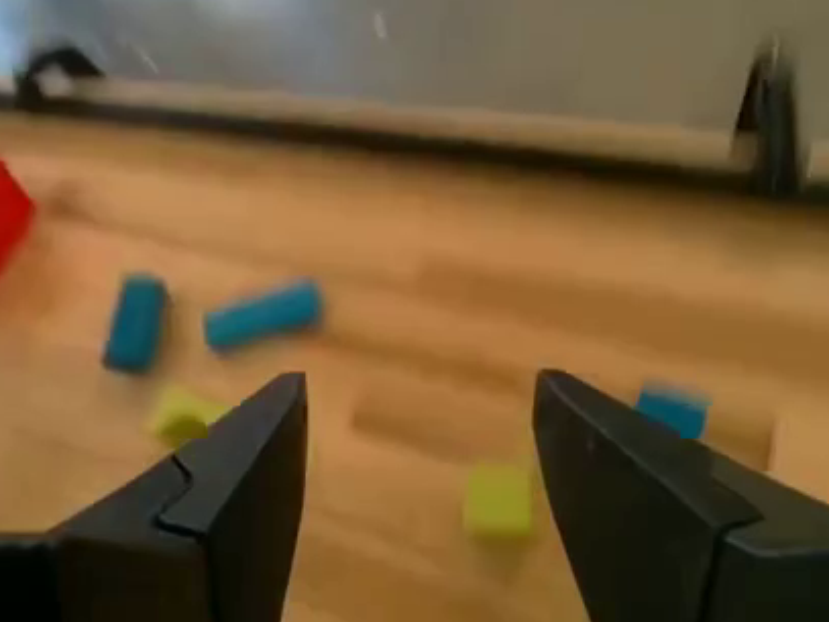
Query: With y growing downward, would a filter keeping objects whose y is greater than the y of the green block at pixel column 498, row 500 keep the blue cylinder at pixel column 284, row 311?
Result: no
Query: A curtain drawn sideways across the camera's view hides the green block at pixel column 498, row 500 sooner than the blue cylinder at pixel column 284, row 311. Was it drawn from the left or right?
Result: right
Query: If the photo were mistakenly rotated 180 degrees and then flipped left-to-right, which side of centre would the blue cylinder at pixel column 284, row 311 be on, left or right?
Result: left
